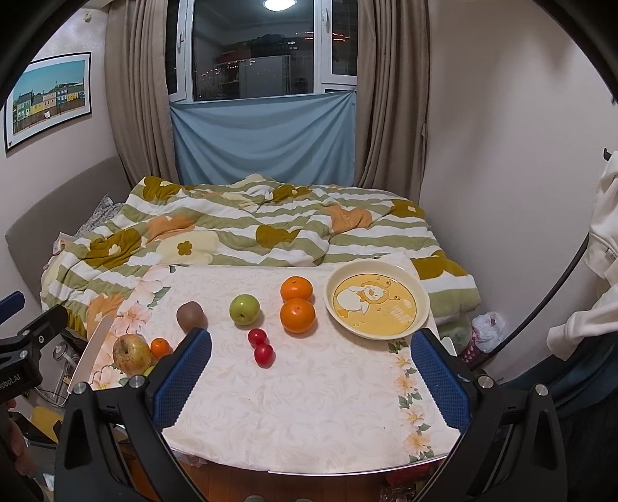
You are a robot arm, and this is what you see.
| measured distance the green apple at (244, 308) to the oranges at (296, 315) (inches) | 3.5 |
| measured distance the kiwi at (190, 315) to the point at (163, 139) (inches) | 57.4 |
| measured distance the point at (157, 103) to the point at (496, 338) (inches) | 83.8 |
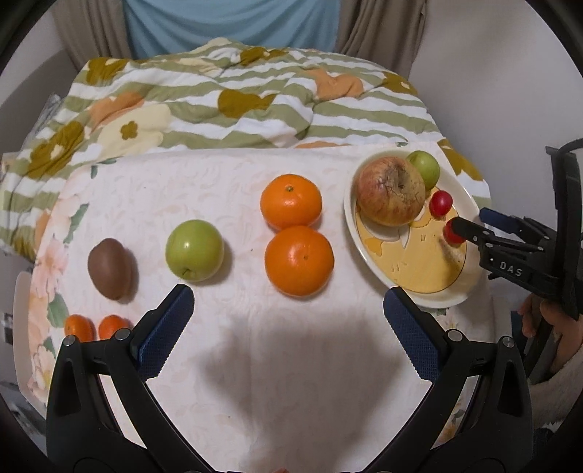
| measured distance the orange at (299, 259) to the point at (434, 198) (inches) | 7.7 |
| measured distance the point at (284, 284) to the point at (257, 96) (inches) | 24.7 |
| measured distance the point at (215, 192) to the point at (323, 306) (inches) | 6.6 |
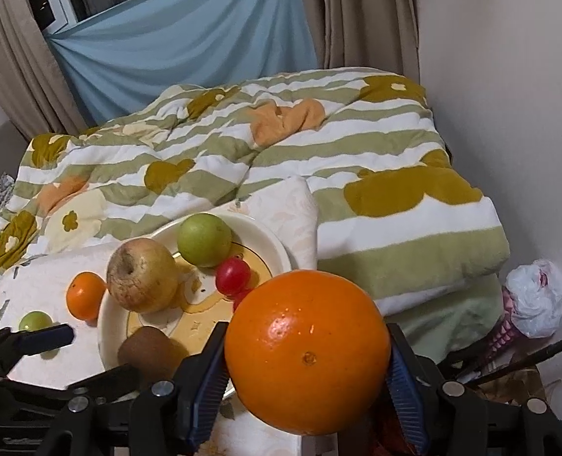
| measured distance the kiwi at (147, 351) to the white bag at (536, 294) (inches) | 24.9 |
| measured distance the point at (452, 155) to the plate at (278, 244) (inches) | 36.1 |
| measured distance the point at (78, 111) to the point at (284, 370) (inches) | 70.8 |
